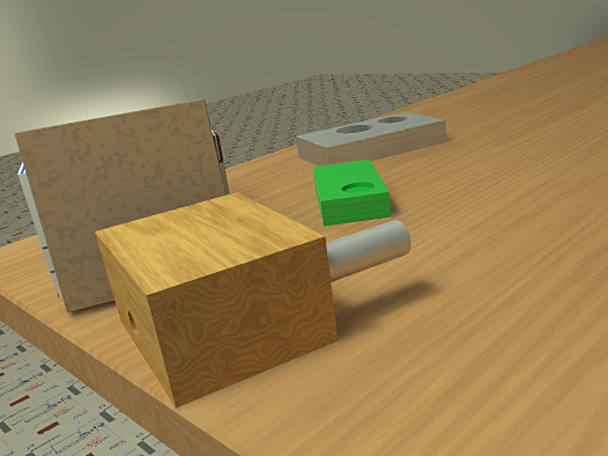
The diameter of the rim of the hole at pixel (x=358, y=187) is 0.023 m.
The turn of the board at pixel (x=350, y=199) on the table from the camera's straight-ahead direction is 0 degrees.
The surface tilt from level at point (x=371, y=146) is 90 degrees.
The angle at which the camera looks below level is 20 degrees.
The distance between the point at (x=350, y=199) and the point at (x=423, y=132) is 0.190 m.
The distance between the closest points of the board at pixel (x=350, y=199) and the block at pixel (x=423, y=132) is 0.046 m.
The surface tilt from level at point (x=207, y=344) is 90 degrees.
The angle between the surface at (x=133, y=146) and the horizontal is 77 degrees.
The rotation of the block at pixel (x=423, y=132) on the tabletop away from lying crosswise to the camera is 24 degrees.
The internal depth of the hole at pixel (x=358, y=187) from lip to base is 0.003 m.
